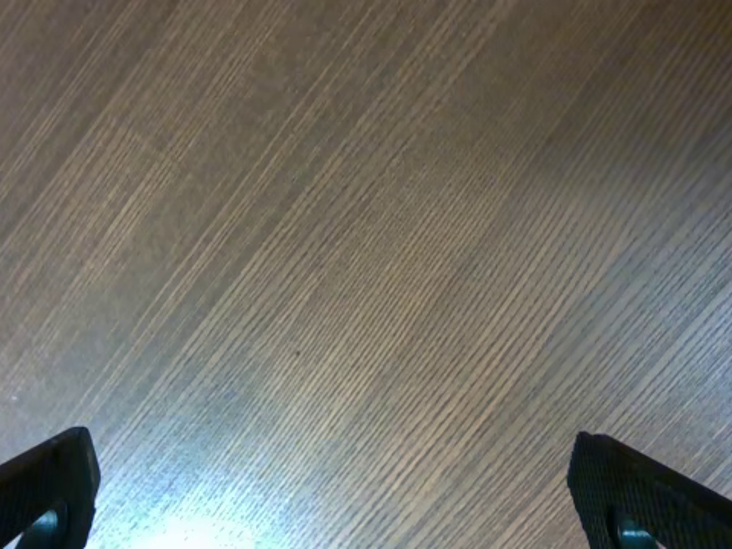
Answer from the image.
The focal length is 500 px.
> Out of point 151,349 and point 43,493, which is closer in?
Point 43,493.
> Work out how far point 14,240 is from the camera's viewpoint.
Around 0.266 m.
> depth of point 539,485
Around 0.222 m.
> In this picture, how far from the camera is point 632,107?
Around 0.223 m.
